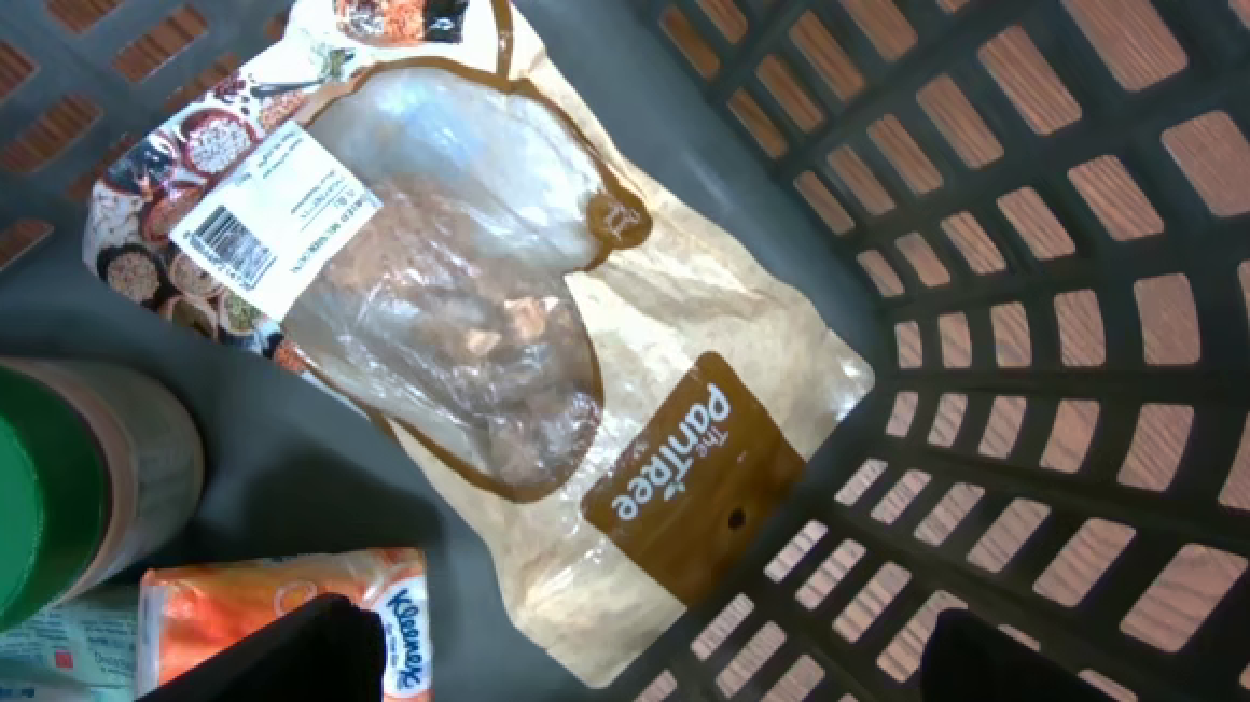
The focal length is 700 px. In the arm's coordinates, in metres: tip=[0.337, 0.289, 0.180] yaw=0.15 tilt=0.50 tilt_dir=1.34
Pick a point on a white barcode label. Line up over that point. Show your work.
White barcode label: pixel (285, 212)
Spot straight below the gripper: (560, 498)
Offset right in the image ≈ -0.081 m
Offset up in the image ≈ 0.085 m
Image right, in the arm's axes = (cos(yaw), sin(yaw)) = (cos(0.15), sin(0.15)) = (0.989, 0.149)
Image up, in the arm's axes = (-sin(yaw), cos(yaw)) = (-0.149, 0.989)
Move = offset right × image right + offset up × image up = -0.081 × (0.989, 0.149) + 0.085 × (-0.149, 0.989) = (-0.093, 0.072) m
Goal = tip + move = (0.337, 0.289) + (-0.093, 0.072) = (0.244, 0.361) m
Distance to move = √((-0.093)² + 0.072²) = 0.118 m
Lined up before moving (within 0.02 m)? 0.118 ≥ 0.02, so no
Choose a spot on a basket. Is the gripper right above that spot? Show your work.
Basket: pixel (1046, 158)
Spot straight below the gripper: (560, 498)
Offset right in the image ≈ 0.107 m
Offset up in the image ≈ 0.089 m
Image right, in the arm's axes = (cos(yaw), sin(yaw)) = (cos(0.15), sin(0.15)) = (0.989, 0.149)
Image up, in the arm's axes = (-sin(yaw), cos(yaw)) = (-0.149, 0.989)
Move = offset right × image right + offset up × image up = 0.107 × (0.989, 0.149) + 0.089 × (-0.149, 0.989) = (0.093, 0.104) m
Goal = tip + move = (0.337, 0.289) + (0.093, 0.104) = (0.430, 0.393) m
Distance to move = √(0.093² + 0.104²) = 0.140 m
Lined up (within 0.02 m)? 0.140 ≥ 0.02, so no
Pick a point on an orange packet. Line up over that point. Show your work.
Orange packet: pixel (207, 604)
Spot straight below the gripper: (560, 498)
Offset right in the image ≈ -0.095 m
Offset up in the image ≈ -0.023 m
Image right, in the arm's axes = (cos(yaw), sin(yaw)) = (cos(0.15), sin(0.15)) = (0.989, 0.149)
Image up, in the arm's axes = (-sin(yaw), cos(yaw)) = (-0.149, 0.989)
Move = offset right × image right + offset up × image up = -0.095 × (0.989, 0.149) + (-0.023) × (-0.149, 0.989) = (-0.091, -0.037) m
Goal = tip + move = (0.337, 0.289) + (-0.091, -0.037) = (0.246, 0.252) m
Distance to move = √((-0.091)² + (-0.037)²) = 0.098 m
Lined up before moving (within 0.02 m)? 0.098 ≥ 0.02, so no
